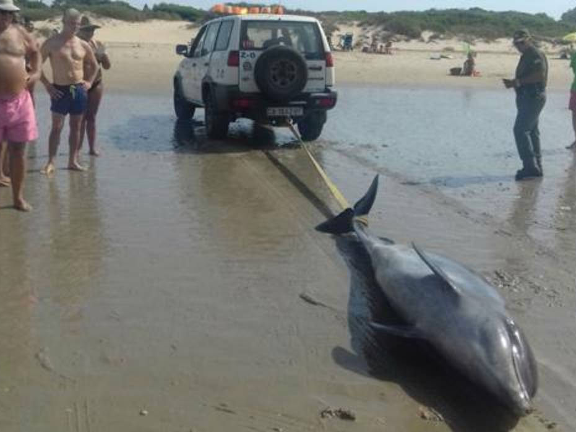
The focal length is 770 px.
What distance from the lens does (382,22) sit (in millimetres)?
47256

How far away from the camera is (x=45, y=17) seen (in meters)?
41.8

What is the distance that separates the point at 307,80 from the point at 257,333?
686 centimetres

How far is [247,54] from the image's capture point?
1091 centimetres

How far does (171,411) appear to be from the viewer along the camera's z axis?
3651 millimetres

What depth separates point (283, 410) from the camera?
3.73 meters

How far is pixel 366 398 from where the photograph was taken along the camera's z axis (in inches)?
153

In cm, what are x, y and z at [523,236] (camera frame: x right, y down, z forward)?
(213, 19, 699)

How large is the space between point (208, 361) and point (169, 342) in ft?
1.08

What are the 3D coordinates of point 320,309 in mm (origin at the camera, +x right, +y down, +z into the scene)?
(209, 609, 5015)

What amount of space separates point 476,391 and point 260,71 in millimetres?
7448

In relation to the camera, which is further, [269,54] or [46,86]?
[269,54]

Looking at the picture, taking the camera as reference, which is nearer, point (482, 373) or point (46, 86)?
point (482, 373)

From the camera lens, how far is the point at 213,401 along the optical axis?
12.4 ft

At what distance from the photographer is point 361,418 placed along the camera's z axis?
370cm

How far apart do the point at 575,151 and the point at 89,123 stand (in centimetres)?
720

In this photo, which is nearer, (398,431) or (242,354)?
(398,431)

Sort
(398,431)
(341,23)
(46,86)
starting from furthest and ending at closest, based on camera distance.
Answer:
1. (341,23)
2. (46,86)
3. (398,431)

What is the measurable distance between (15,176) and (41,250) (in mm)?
1265

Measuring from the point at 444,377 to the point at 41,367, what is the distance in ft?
7.01

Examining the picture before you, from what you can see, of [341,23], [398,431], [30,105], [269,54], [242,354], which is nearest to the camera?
[398,431]

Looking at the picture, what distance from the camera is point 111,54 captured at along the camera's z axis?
28920 mm

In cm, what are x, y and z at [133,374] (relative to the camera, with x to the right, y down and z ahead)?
(-80, 82, 399)
